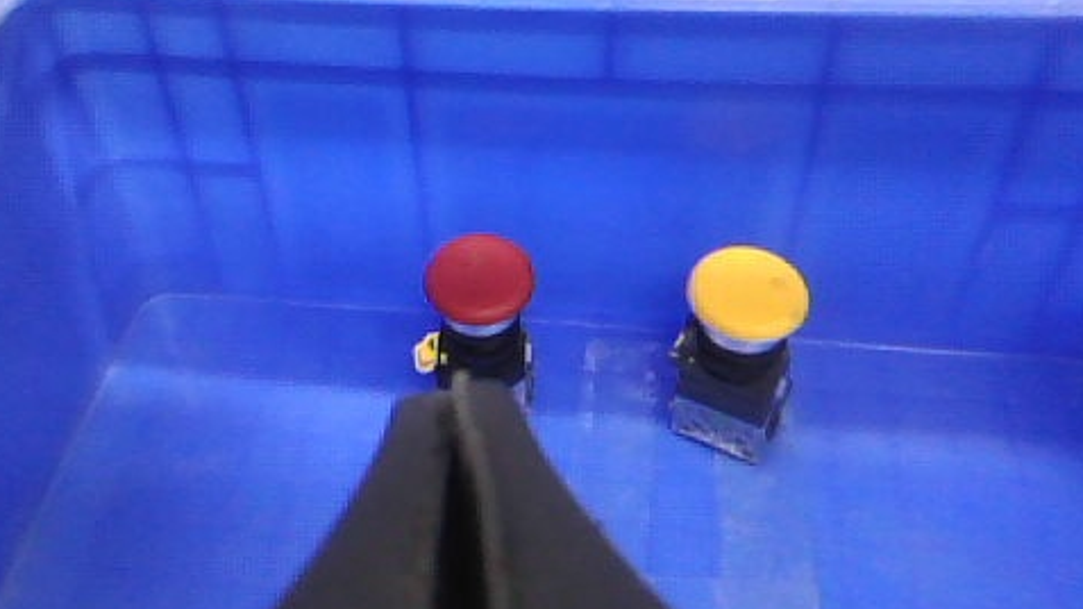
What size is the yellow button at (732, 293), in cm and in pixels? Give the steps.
True size ≈ 3.7 cm
Edge pixels: (689, 293), (807, 293)
Size in the image = 807 − 689 = 118 px
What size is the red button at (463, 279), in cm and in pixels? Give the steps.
True size ≈ 3.6 cm
Edge pixels: (425, 279), (534, 279)
Size in the image = 534 − 425 = 109 px
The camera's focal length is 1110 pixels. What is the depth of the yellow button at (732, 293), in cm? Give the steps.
Depth = focal length × true size / size in the image = 1110 × 3.7 / 118 = 34.8 cm
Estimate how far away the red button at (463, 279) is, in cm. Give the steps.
Depth = focal length × true size / size in the image = 1110 × 3.6 / 109 = 36.7 cm
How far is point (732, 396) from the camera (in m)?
0.375
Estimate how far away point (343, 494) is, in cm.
39.8
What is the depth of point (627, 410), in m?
0.414
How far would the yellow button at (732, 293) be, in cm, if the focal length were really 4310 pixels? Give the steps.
Depth = focal length × true size / size in the image = 4310 × 3.7 / 118 = 135.1 cm
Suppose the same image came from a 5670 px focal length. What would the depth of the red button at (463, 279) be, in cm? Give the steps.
Depth = focal length × true size / size in the image = 5670 × 3.6 / 109 = 187.3 cm
